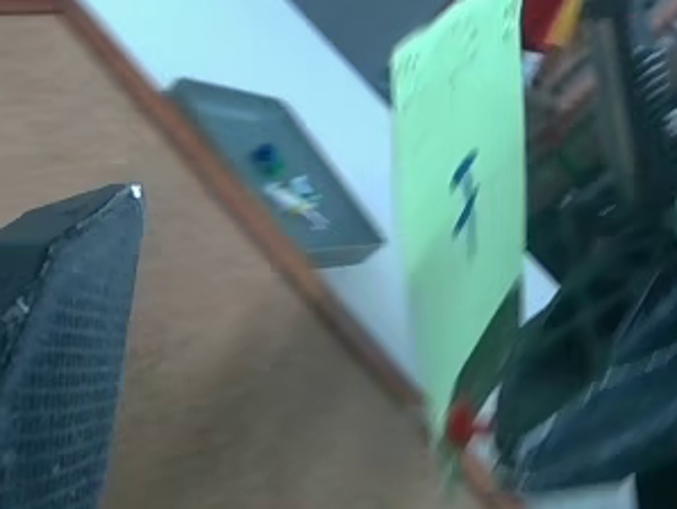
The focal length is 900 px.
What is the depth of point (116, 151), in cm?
30.1
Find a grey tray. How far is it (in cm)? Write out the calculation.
Pixel: (239, 121)
Opposite edges: (215, 85), (363, 261)
Apparent span = sqrt((363 - 215)^2 + (261 - 85)^2) = 230 px
Real span: about 10.2 cm
Depth = focal length * real span / apparent span = 900 * 10.2 / 230 = 39.9 cm
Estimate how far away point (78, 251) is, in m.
0.082
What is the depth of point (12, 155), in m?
0.253
